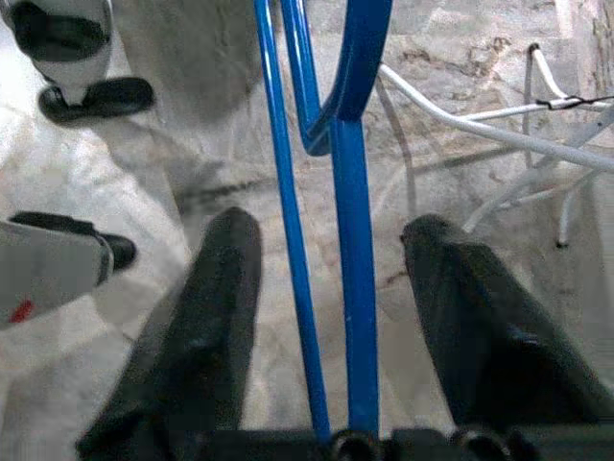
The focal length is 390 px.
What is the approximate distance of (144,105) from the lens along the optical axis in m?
0.709

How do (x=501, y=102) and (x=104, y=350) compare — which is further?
(x=501, y=102)

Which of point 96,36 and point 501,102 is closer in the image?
point 96,36

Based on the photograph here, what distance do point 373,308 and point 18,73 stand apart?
31.42 inches

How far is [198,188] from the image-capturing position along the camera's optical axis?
2.452 ft

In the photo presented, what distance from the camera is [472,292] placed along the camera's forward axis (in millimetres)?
68

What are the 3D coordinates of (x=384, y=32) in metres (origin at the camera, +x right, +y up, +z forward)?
(0.018, 0.045, 0.090)

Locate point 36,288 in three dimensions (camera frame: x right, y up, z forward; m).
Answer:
(-0.185, -0.042, 0.268)

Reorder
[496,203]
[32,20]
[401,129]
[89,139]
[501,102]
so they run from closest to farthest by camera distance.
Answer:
[32,20] → [89,139] → [496,203] → [401,129] → [501,102]

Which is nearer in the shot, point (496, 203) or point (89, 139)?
point (89, 139)

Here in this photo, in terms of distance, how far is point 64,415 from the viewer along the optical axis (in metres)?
0.677

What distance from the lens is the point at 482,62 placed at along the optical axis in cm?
100.9

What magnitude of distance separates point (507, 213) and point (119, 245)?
3.009 ft

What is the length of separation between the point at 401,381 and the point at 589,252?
2.270 ft

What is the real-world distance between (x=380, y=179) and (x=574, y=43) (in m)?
0.764

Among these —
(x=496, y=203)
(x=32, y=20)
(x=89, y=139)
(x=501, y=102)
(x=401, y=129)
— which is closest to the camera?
(x=32, y=20)

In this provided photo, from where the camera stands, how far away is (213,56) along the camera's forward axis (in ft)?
2.498

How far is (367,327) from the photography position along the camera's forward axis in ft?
0.313

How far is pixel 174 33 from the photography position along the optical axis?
0.737m

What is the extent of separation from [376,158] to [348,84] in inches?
31.73

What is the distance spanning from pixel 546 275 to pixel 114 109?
111.1cm

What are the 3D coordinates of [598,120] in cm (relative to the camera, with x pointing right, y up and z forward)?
(45.6, 16.7, 60.3)

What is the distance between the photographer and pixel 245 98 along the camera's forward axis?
0.782m
